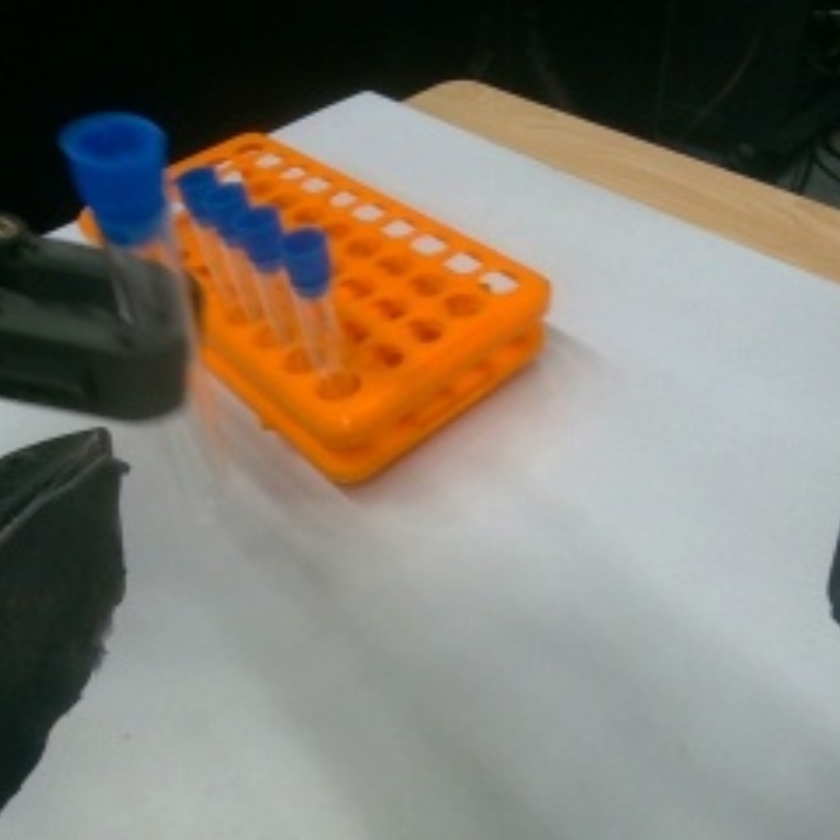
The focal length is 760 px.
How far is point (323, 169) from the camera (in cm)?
41.9
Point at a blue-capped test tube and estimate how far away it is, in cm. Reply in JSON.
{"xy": [302, 246], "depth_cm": 24.8}
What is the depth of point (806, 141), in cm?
157.3
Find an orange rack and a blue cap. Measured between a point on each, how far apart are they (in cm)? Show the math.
Orange rack: at (442, 306), depth: about 32.4 cm
Blue cap: at (113, 145), depth: about 13.7 cm
Offset across the image: about 7.1 cm
Depth offset = 32.4 - 13.7 = 18.7 cm
Distance = sqrt(offset across the image^2 + depth offset^2) = sqrt(7.1^2 + 18.7^2) = 20.0 cm
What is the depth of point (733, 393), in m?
0.335
